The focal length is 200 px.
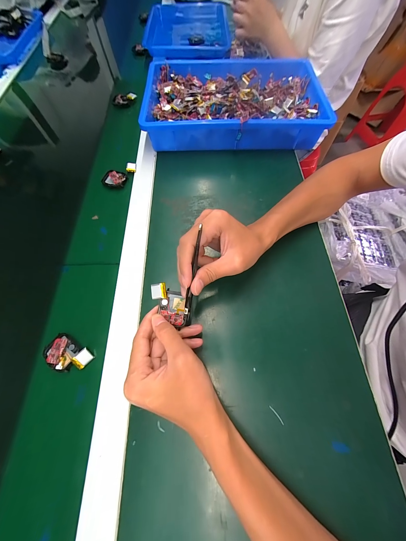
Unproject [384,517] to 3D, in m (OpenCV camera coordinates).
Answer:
(0.181, 0.246, 0.198)

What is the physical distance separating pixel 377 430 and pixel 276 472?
0.413 feet

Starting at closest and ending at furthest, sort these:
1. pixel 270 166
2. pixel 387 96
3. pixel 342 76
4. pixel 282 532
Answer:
pixel 282 532
pixel 270 166
pixel 342 76
pixel 387 96

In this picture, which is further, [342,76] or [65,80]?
[65,80]

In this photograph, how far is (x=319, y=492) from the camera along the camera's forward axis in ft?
0.689

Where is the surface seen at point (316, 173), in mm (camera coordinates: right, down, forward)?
(187, -161, 328)

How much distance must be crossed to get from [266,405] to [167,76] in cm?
68.7

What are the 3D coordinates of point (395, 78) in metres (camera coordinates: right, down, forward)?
(1.104, -1.103, 1.139)

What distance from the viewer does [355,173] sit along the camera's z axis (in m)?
0.316

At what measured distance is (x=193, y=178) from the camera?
1.330 ft

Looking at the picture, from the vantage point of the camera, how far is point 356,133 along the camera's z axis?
1.420m

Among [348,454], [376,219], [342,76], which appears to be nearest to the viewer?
[348,454]

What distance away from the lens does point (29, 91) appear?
4.599 feet

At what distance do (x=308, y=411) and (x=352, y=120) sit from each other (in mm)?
1881

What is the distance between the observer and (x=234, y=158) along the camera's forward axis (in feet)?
1.408

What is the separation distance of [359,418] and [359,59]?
853 mm

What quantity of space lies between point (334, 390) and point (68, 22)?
140.9cm

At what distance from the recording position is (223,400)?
0.245 meters

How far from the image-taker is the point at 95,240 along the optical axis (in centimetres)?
34.8

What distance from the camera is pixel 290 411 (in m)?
0.239

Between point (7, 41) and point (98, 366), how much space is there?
1.147 m

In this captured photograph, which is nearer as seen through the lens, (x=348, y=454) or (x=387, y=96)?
(x=348, y=454)

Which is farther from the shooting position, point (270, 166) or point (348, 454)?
point (270, 166)
